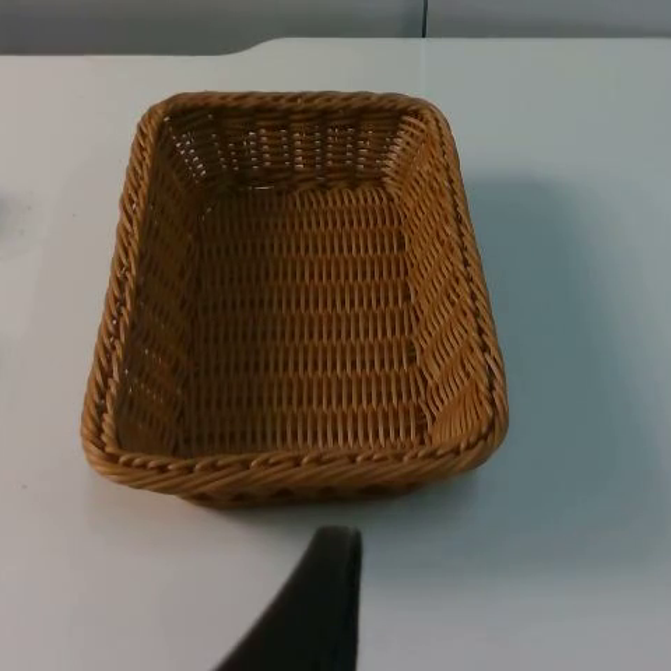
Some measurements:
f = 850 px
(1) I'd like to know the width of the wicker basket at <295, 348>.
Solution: About 19.2 cm
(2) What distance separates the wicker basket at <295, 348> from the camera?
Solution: About 49.5 cm
